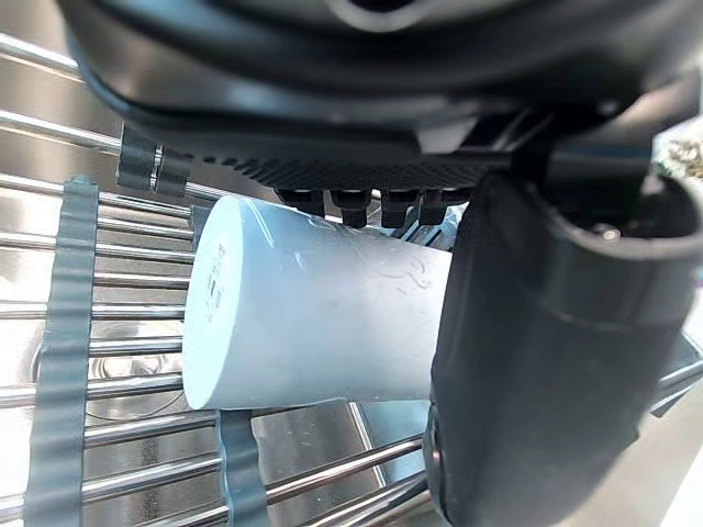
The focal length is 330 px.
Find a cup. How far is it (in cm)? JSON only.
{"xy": [320, 320], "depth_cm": 8.6}
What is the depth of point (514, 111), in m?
0.046
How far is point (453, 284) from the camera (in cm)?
6.5
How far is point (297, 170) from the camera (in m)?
0.067
